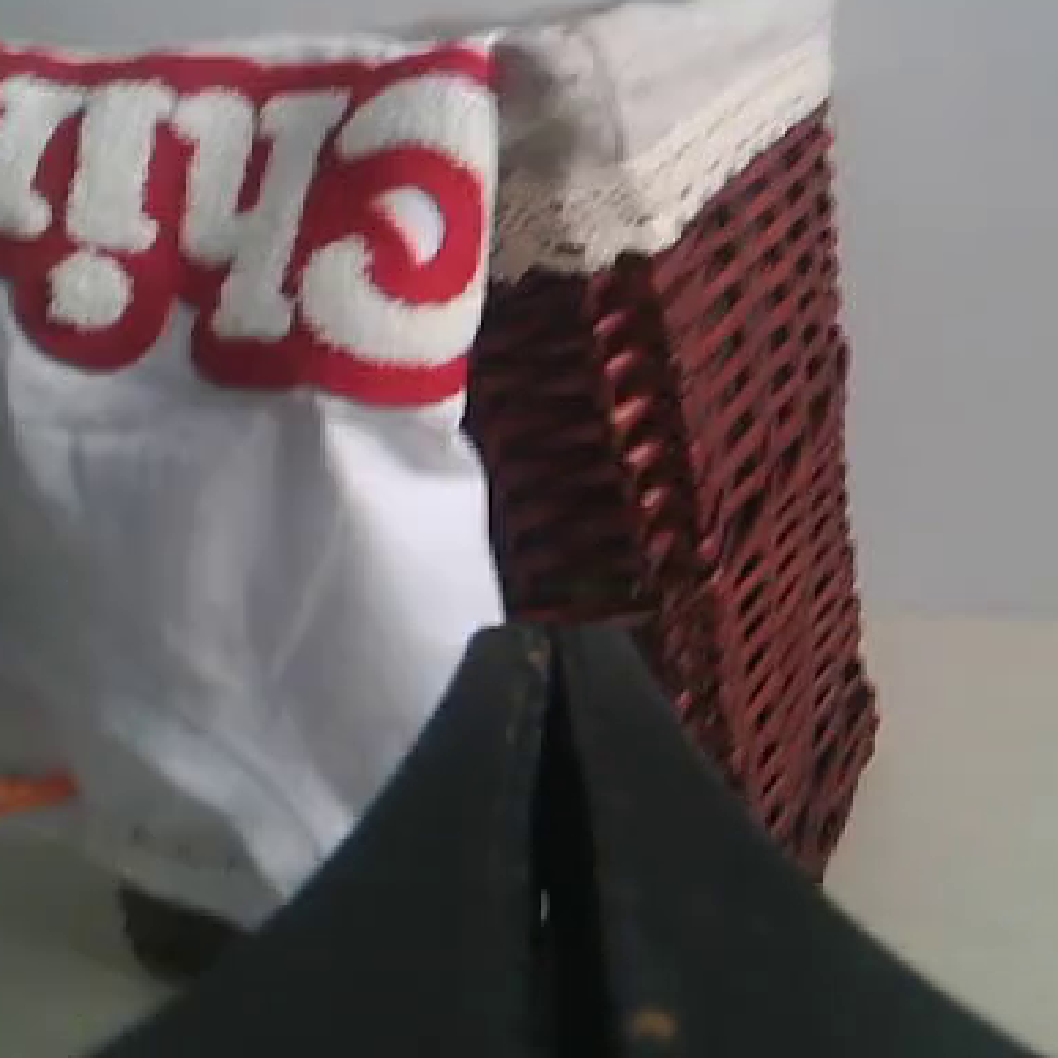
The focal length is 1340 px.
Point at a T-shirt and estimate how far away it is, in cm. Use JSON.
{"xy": [116, 457], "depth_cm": 32.7}
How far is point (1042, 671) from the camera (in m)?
0.660
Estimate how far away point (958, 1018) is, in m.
0.064
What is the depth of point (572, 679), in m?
0.103
